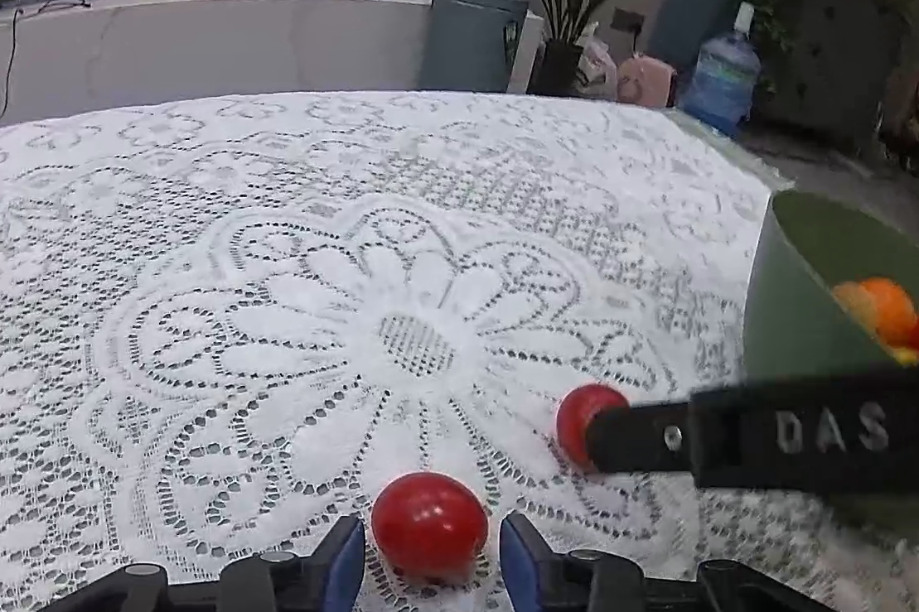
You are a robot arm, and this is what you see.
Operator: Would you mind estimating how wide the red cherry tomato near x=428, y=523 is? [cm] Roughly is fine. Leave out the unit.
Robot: 3
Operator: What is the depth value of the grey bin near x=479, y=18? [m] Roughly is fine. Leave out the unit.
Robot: 1.37
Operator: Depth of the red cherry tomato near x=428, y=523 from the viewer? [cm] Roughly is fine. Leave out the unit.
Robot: 16
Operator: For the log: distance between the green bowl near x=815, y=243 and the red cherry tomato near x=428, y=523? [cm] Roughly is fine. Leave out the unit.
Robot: 26
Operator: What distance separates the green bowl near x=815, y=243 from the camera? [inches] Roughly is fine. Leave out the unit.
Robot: 11
